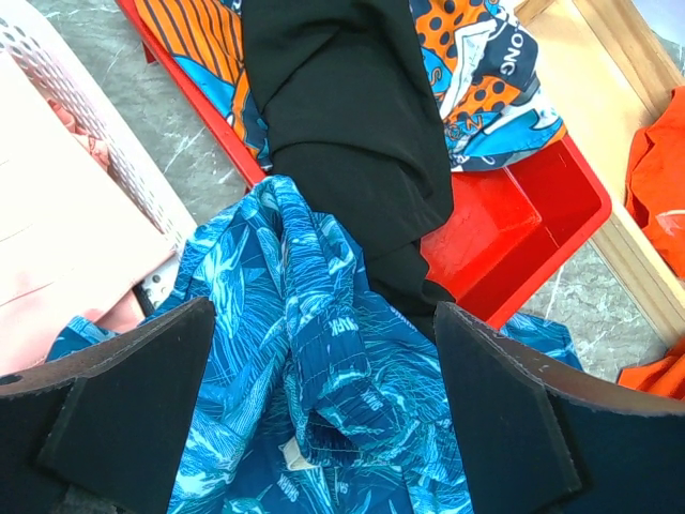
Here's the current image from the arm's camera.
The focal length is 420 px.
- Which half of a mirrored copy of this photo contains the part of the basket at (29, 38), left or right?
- Right
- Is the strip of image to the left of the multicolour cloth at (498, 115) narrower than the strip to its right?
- No
